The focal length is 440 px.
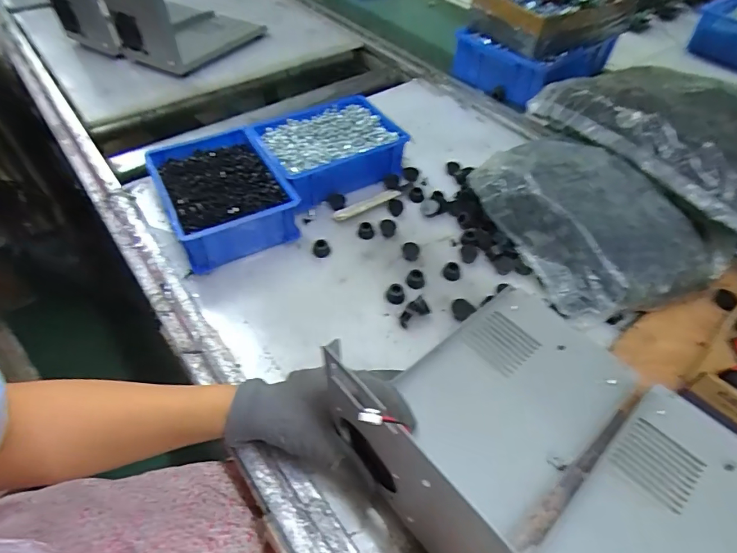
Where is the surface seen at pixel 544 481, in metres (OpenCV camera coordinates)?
(0.152, 0.178, 0.384)

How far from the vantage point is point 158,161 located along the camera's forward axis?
0.587 m

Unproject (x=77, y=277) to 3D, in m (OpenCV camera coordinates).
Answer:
(-0.851, 0.004, 1.294)

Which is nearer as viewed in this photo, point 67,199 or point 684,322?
point 684,322

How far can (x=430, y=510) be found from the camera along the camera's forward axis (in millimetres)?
325

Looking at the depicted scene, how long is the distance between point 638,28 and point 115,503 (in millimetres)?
1380

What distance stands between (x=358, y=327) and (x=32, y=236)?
3.672 ft

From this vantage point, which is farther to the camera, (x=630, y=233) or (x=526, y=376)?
(x=630, y=233)

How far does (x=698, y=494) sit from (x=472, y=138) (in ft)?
1.865

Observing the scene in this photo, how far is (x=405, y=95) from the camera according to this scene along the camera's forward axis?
845 millimetres

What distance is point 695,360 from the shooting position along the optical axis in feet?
1.545

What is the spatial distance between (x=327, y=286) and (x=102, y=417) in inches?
10.43

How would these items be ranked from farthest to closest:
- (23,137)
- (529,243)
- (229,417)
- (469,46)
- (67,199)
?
(67,199), (23,137), (469,46), (529,243), (229,417)

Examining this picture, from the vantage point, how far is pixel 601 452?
1.294 ft

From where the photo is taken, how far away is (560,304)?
503 millimetres

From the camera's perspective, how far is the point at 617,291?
465 mm

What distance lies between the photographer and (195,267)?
0.534 metres

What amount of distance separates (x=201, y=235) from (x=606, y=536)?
0.482 metres

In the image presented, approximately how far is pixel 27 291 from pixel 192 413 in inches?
53.31

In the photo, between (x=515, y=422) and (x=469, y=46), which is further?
(x=469, y=46)

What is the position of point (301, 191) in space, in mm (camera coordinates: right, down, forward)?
(-88, -112, 588)

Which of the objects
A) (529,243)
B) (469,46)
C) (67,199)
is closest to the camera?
(529,243)

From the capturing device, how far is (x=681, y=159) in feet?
1.694
